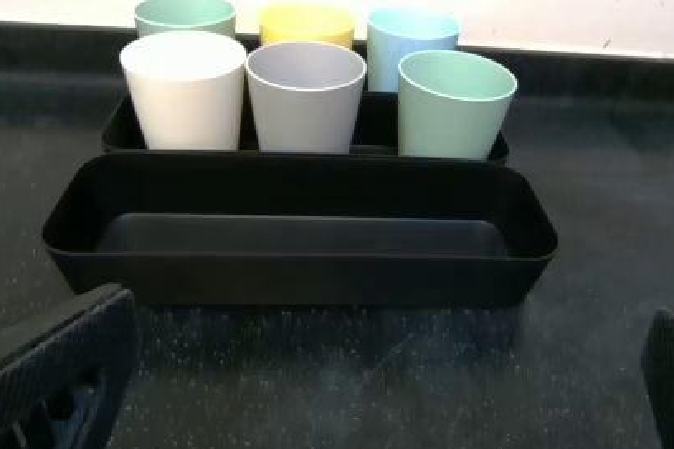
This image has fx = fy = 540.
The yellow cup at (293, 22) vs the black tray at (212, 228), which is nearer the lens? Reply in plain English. In the depth comparison of the yellow cup at (293, 22) and the black tray at (212, 228), the closer one is the black tray.
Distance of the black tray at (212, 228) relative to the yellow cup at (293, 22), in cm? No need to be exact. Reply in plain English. The vector from the yellow cup at (293, 22) to the black tray at (212, 228) has a length of 20 centimetres.
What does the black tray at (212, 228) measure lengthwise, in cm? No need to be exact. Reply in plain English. Taking its longest dimension, the black tray at (212, 228) measures about 27 centimetres.
